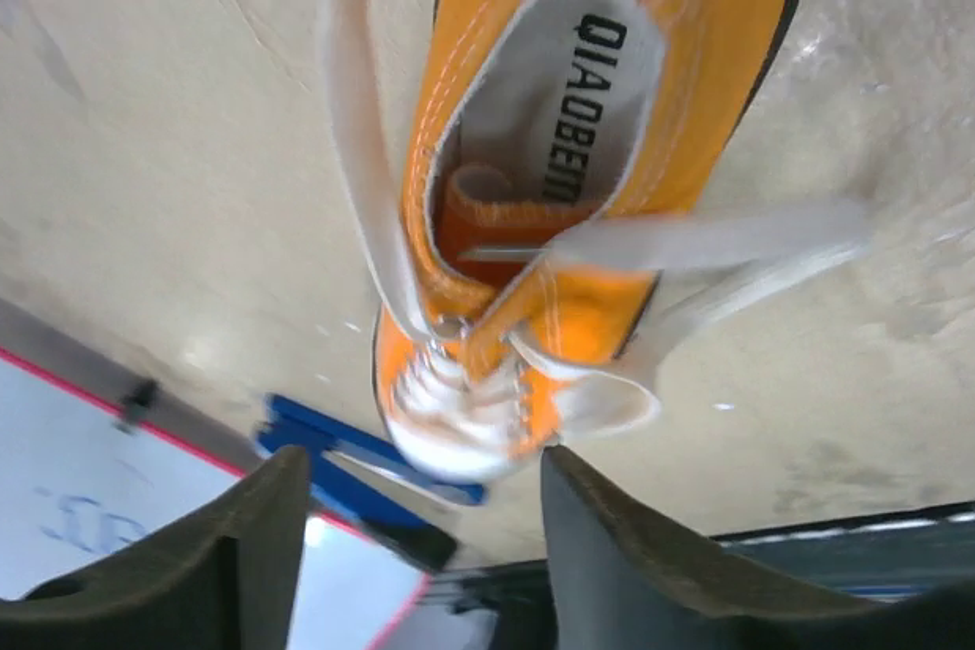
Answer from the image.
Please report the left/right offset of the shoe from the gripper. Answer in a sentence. The sideways correction needed to align the end effector with the shoe is 4.0 centimetres to the right.
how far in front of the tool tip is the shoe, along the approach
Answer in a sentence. Looking down the gripper's axis, the fingertips are behind the shoe by 8.4 centimetres.
